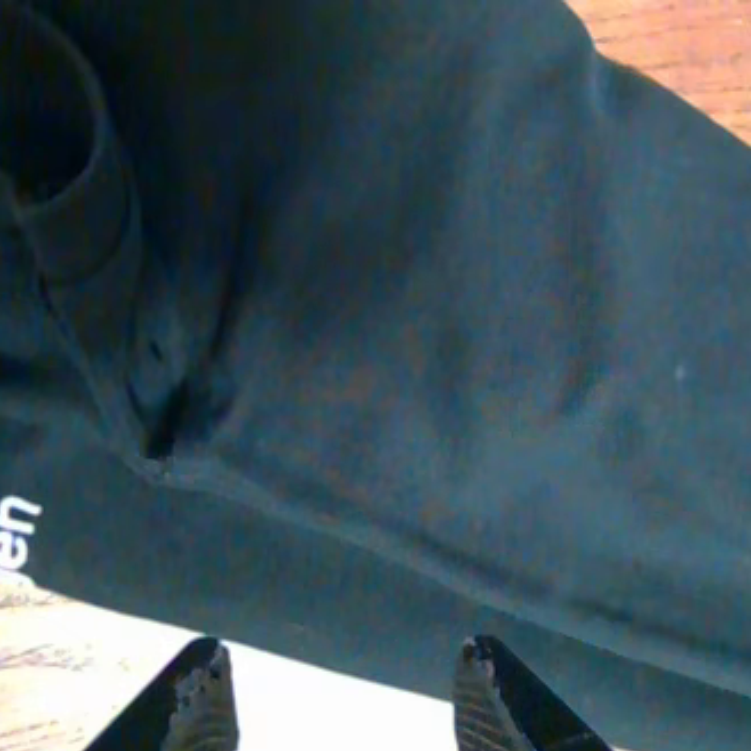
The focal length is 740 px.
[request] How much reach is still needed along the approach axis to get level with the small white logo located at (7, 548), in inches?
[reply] Around 2.7 inches to go.
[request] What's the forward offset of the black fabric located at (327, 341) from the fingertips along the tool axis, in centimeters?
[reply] 9.8 centimeters more.
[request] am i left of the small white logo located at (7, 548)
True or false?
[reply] False
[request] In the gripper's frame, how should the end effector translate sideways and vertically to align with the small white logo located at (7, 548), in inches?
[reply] You'd move 3.1 inches left and 1.2 inches down.
